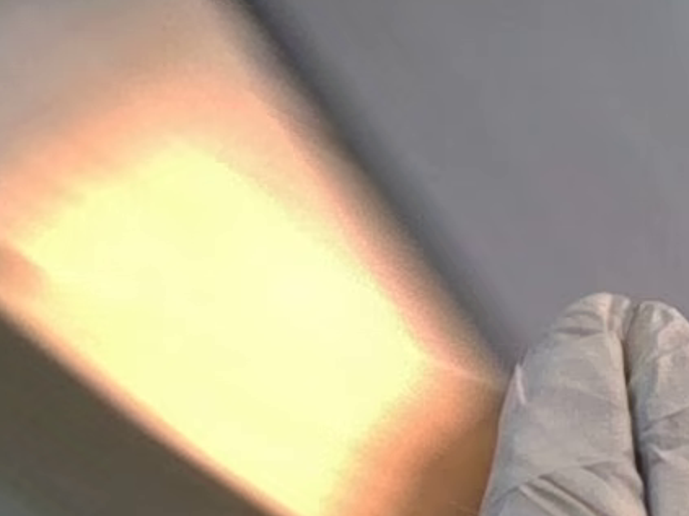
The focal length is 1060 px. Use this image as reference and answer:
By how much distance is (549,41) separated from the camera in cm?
66.8

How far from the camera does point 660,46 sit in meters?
0.651

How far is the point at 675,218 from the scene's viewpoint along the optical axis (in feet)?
2.295

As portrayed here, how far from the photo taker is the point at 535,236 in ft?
2.409

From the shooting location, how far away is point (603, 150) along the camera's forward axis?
69.1cm

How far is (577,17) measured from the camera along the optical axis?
65.7cm
